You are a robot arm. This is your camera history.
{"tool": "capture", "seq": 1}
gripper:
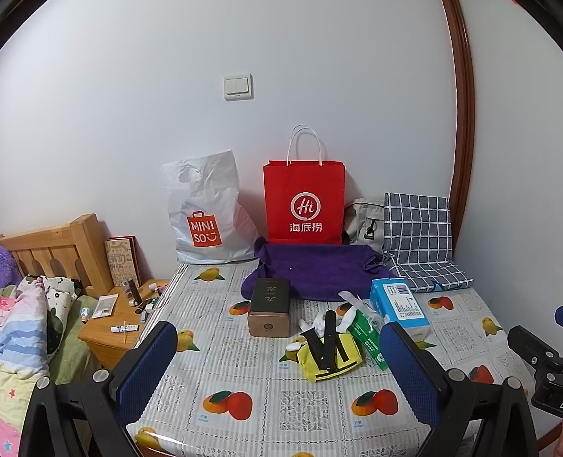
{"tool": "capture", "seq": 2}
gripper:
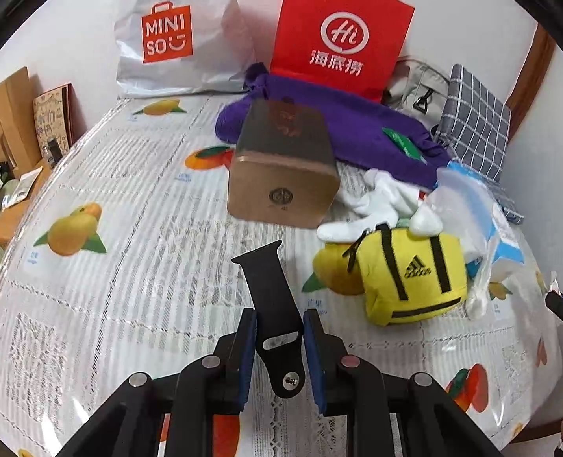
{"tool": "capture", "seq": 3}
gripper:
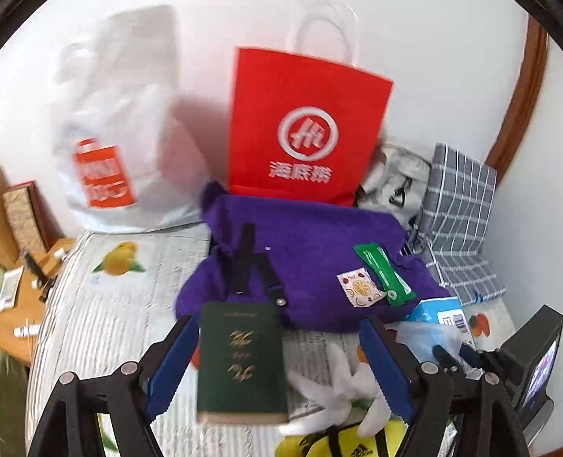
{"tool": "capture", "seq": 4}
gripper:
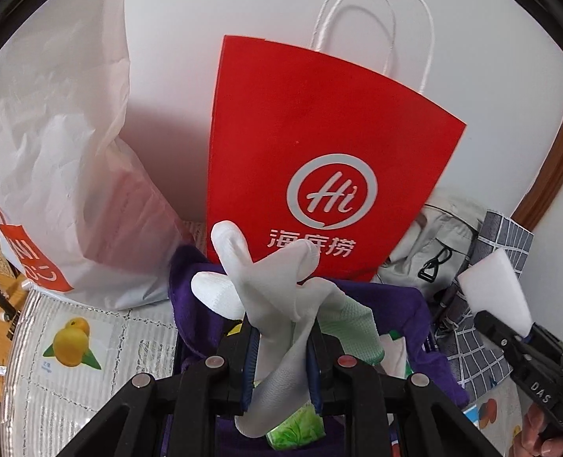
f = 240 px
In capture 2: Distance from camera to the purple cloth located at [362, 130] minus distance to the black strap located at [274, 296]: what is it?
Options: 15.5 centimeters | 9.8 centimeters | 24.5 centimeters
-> 24.5 centimeters
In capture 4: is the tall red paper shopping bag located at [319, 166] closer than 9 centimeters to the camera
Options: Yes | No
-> No
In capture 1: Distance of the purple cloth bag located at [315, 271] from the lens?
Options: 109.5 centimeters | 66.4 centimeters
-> 66.4 centimeters
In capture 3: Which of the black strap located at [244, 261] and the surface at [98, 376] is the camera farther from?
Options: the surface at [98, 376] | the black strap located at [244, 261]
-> the black strap located at [244, 261]
